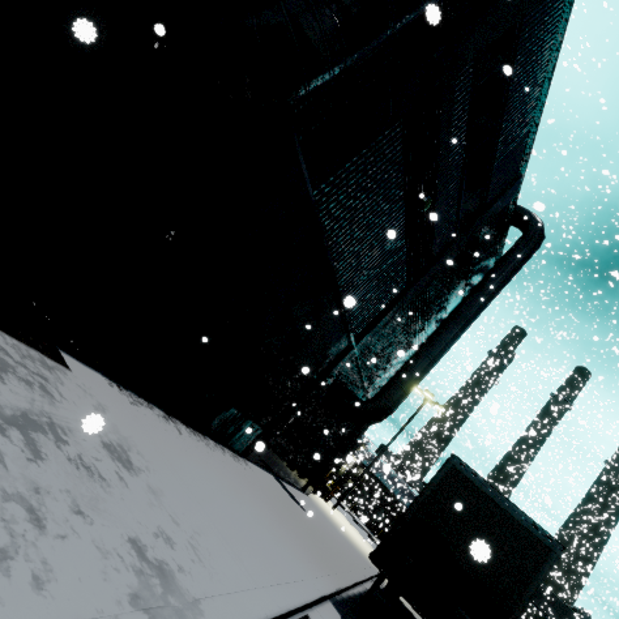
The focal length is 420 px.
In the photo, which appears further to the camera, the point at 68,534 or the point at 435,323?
the point at 435,323

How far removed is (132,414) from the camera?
22.2 feet

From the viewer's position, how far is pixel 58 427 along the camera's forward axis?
4245 millimetres

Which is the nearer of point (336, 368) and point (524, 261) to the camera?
point (336, 368)

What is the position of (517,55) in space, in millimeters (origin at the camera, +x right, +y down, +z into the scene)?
(5787, -7031, 11022)

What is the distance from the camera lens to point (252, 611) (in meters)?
4.45

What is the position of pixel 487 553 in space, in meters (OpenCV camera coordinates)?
(1.62, 2.19, 3.74)

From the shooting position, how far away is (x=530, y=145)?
15009 millimetres

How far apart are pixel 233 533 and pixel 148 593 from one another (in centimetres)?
308

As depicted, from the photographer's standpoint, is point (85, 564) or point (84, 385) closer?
point (85, 564)

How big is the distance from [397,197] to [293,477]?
41.7 ft

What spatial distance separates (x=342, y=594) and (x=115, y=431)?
771 centimetres

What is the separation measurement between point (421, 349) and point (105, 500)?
1409 cm

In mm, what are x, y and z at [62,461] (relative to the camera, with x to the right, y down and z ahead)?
(-2118, 1306, 3785)

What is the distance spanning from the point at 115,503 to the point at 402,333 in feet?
48.4

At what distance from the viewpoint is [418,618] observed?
826 inches

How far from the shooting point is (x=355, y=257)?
36.7ft

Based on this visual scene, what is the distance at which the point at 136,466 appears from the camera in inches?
201

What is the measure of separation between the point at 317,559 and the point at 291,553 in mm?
2034

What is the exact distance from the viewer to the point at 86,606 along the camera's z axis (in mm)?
2646

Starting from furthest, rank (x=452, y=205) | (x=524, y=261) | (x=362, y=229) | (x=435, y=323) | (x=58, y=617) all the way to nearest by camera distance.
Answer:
(x=435, y=323), (x=524, y=261), (x=452, y=205), (x=362, y=229), (x=58, y=617)

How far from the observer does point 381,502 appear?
6271 cm

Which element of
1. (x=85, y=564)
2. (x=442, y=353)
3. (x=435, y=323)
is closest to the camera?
(x=85, y=564)
